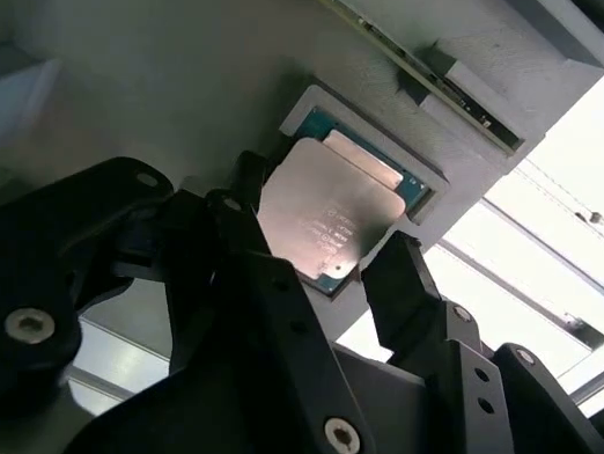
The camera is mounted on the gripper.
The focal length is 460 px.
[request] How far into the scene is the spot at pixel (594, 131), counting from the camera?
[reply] 16.1 cm
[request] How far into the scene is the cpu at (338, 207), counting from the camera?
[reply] 15.0 cm
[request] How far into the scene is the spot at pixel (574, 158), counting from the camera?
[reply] 16.6 cm
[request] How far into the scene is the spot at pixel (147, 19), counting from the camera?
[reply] 13.7 cm
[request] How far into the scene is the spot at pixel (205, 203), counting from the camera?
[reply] 11.6 cm
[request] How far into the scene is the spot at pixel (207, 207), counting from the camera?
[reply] 11.3 cm
